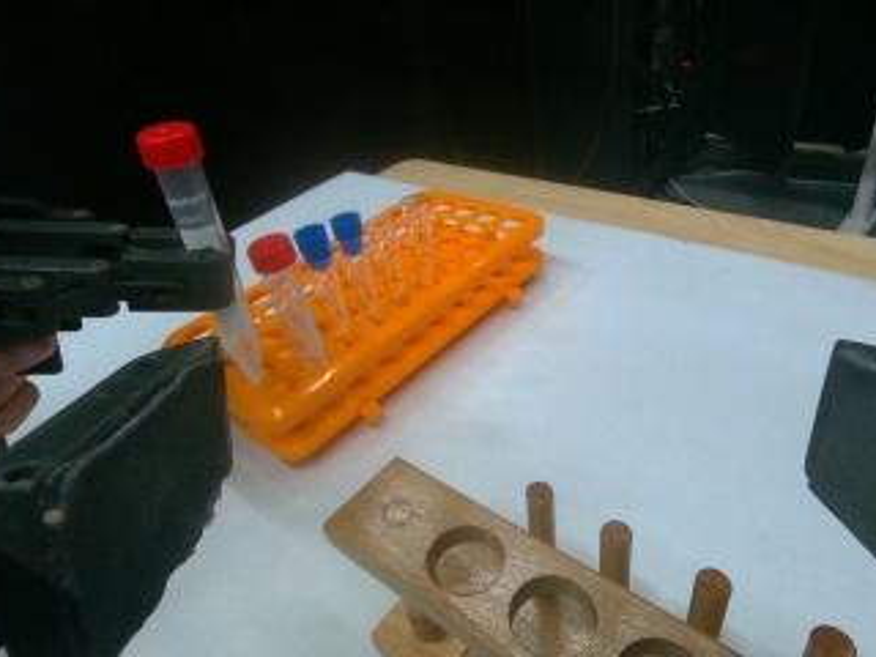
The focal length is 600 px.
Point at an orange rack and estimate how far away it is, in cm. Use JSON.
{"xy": [294, 411], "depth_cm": 29.7}
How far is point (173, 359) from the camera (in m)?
0.08
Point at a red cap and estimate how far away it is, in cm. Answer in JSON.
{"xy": [168, 143], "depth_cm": 20.8}
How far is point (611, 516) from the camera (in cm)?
27.3
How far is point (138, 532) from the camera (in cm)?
6.6
